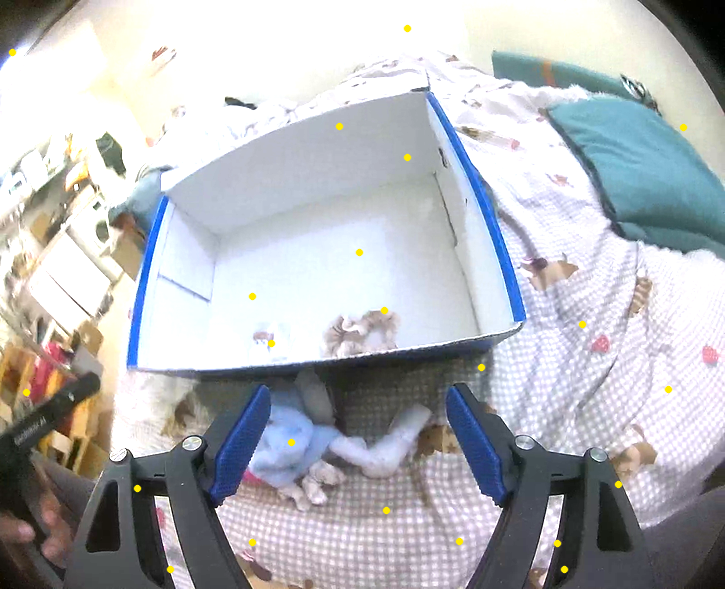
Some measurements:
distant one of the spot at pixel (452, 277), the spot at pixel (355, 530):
the spot at pixel (452, 277)
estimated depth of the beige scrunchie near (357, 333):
26.1 centimeters
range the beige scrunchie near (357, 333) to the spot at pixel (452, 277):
10.8 centimeters
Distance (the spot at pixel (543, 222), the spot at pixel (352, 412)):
31.7 centimeters
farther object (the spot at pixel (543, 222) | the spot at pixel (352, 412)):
the spot at pixel (543, 222)
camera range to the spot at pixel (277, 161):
26.7 centimeters
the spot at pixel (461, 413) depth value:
9.3 centimeters
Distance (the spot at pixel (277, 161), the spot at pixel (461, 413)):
30.0 centimeters
